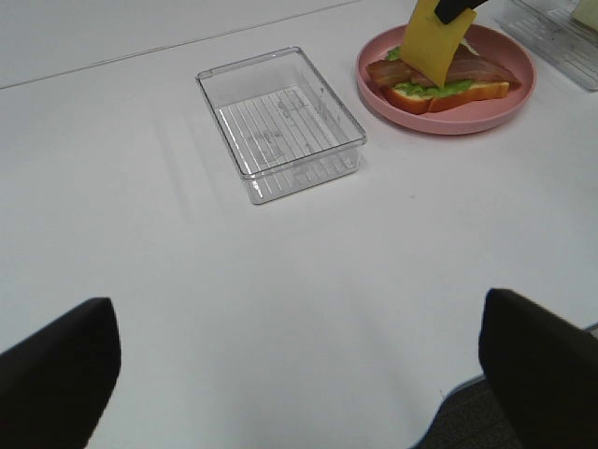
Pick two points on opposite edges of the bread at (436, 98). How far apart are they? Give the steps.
True size ≈ 14.0 cm
Edge pixels: (388, 101), (507, 94)
Size in pixels = √((507 - 388)² + (101 - 94)²) = 119 px
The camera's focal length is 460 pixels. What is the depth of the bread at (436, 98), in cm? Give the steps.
Distance from the camera = focal length · true size / size in pixels = 460 · 14.0 / 119 = 54.1 cm
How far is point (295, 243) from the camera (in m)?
0.44
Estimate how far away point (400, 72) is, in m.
0.55
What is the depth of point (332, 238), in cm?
44.1
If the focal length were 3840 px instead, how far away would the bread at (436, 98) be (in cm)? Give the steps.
Distance from the camera = focal length · true size / size in pixels = 3840 · 14.0 / 119 = 451.8 cm
